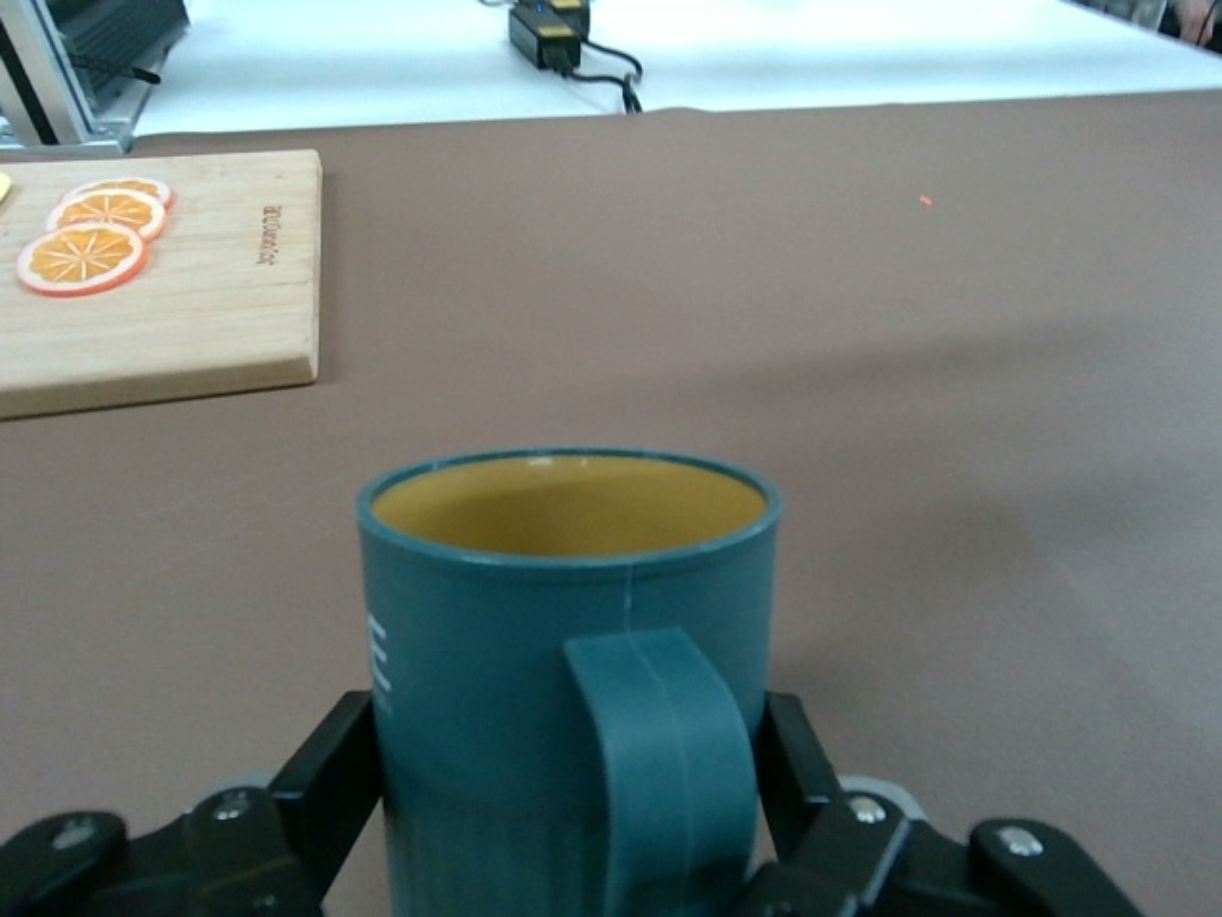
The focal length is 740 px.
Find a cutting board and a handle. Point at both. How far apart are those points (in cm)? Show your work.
Cutting board: pixel (218, 316), depth ~ 35.1 cm
Handle: pixel (663, 711), depth ~ 9.8 cm
Offset across the image ~ 22.2 cm
Depth offset = 35.1 - 9.8 = 25.3 cm
Total distance = sqrt(offset across the image**2 + depth offset**2) = sqrt(22.2**2 + 25.3**2) = 33.7 cm
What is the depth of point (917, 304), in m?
0.43
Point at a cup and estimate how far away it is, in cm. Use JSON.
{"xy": [569, 600], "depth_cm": 10.3}
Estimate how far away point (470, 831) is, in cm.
11.4
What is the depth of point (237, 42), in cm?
71.9
